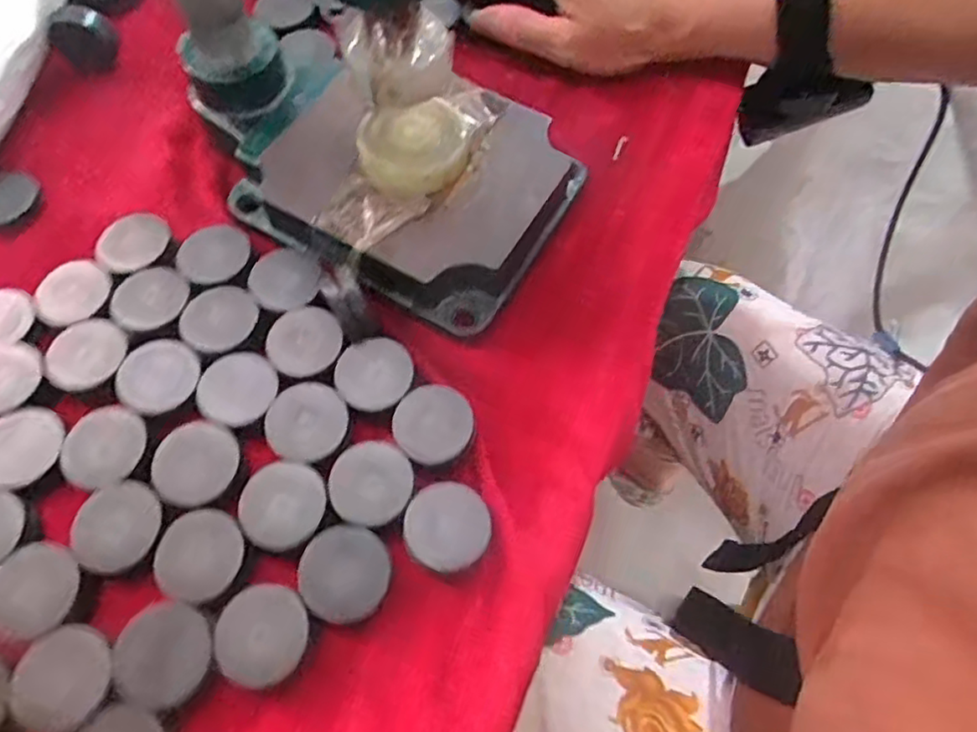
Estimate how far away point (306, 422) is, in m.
0.258
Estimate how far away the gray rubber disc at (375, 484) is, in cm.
25.1
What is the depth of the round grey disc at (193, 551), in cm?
23.9
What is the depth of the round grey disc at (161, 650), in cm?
22.5
